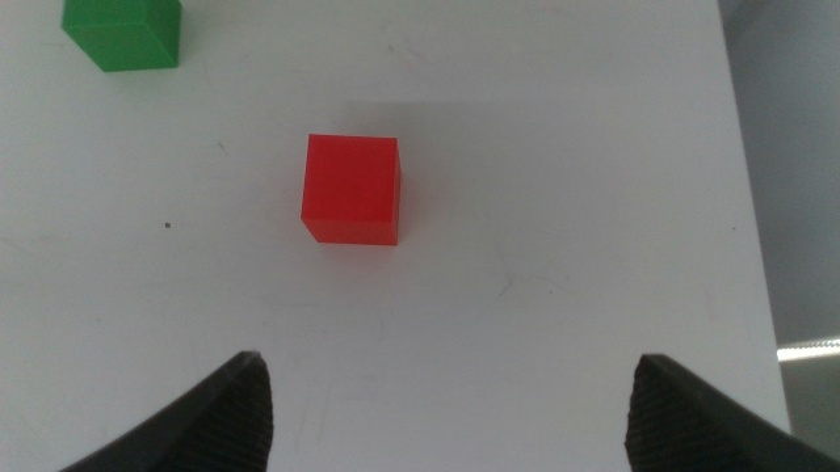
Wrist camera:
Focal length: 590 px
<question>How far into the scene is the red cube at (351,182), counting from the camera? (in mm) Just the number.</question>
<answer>324</answer>
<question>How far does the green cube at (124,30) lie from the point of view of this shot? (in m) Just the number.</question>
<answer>0.370</answer>
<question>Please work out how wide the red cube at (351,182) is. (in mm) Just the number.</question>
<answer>52</answer>
